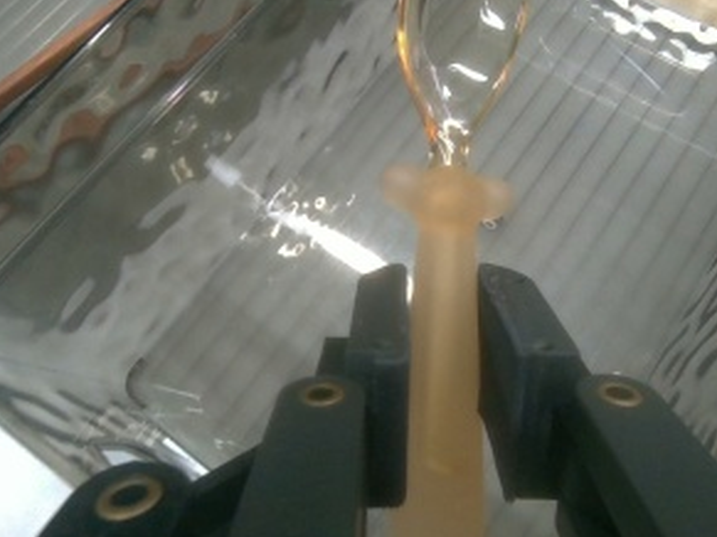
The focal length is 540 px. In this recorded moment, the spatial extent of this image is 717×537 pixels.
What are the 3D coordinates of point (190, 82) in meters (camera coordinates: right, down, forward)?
(-0.045, -0.050, 0.146)

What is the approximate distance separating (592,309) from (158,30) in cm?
16.7

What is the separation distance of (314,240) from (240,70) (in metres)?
0.068

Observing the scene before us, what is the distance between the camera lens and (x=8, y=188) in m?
0.150

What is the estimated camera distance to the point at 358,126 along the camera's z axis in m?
0.215

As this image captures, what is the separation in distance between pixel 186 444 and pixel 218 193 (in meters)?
0.086

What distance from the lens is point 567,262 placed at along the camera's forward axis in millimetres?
193

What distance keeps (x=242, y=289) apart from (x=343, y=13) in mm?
105

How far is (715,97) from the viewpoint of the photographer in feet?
0.684

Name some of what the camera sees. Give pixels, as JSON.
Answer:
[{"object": "pale-handled spoon", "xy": [447, 346]}]

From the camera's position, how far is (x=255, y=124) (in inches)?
7.10

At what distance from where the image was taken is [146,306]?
18.5 centimetres

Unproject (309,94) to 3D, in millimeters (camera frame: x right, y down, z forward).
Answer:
(-18, -63, 196)

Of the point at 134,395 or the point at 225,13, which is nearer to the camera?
the point at 225,13

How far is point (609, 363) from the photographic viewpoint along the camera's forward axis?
0.181m

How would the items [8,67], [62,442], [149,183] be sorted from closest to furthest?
[62,442] < [149,183] < [8,67]

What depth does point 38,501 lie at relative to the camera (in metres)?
0.187
